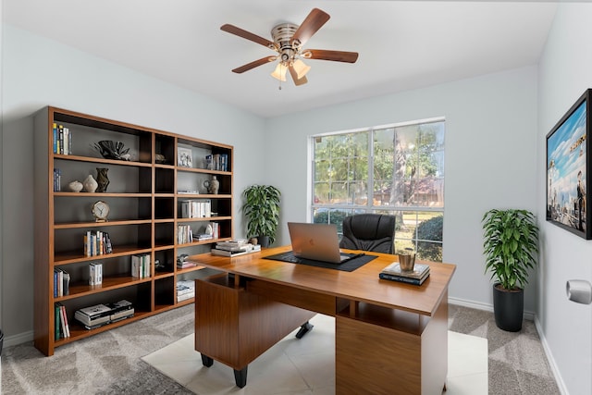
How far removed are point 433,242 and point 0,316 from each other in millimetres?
4340

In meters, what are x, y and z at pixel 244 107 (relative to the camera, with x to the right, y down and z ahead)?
(-0.78, -1.36, 4.54)

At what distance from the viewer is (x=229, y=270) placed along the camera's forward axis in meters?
1.90

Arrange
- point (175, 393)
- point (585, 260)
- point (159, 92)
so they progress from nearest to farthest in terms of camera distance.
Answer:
point (585, 260) → point (175, 393) → point (159, 92)

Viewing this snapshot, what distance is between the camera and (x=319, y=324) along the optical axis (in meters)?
2.89

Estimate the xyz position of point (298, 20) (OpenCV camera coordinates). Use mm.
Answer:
(18, -1364, 2305)

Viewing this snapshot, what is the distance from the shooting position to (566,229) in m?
1.77

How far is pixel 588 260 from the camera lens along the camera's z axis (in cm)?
146

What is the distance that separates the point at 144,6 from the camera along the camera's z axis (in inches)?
85.2

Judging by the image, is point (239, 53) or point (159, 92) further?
point (159, 92)

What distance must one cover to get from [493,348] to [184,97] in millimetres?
4154

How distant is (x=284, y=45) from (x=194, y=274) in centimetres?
297

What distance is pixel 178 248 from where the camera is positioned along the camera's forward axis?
143 inches

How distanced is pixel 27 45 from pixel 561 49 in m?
4.10

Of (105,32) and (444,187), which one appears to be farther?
(444,187)

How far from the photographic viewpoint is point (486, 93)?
3262 mm

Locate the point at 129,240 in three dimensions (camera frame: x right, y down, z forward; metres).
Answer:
(-1.81, 0.47, 3.26)

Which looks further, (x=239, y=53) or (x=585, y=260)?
(x=239, y=53)

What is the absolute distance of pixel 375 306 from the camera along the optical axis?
1.63 meters

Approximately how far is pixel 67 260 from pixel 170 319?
1082 mm

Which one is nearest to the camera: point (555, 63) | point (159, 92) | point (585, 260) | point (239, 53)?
point (585, 260)

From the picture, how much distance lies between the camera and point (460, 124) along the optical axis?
3.43 m

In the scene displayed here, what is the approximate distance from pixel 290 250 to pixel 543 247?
2.27 meters
